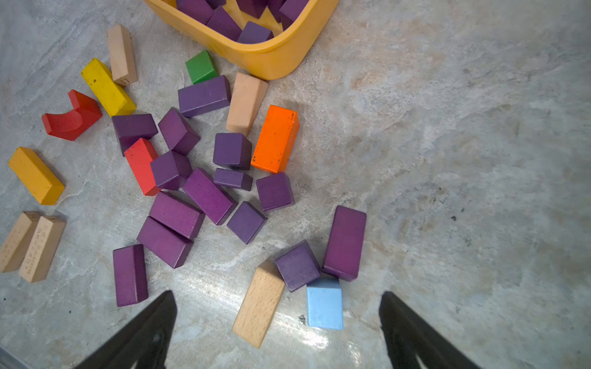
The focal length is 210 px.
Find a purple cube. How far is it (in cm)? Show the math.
Position in the image: (345, 240)
Edge pixels: (328, 240), (361, 247)
Size in pixels = √((361 - 328)² + (247 - 240)²) = 34 px
Actual size ≈ 3.2 cm
Depth = focal length × actual size / size in pixels = 210 × 3.2 / 34 = 19.8 cm
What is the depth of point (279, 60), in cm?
20.6
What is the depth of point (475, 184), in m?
0.20
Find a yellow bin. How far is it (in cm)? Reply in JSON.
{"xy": [269, 59], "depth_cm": 20.0}
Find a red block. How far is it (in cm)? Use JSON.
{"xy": [66, 126], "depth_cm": 28.2}
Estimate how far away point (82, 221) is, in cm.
28.0
